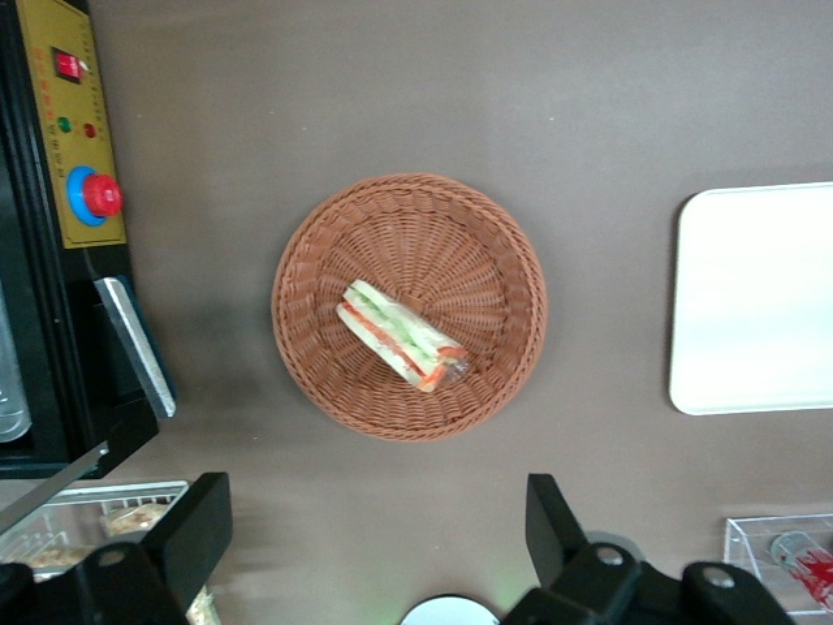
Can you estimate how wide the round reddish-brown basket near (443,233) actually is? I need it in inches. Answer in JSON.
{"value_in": 11.6}
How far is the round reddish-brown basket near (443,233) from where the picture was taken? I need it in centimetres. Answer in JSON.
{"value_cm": 55.6}
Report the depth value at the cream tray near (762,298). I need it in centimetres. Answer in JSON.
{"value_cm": 57.9}
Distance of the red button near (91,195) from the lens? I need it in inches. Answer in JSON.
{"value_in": 19.2}
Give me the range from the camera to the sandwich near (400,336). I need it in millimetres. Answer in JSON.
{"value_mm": 506}
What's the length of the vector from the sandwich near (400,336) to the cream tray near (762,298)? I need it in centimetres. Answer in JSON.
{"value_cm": 42.3}
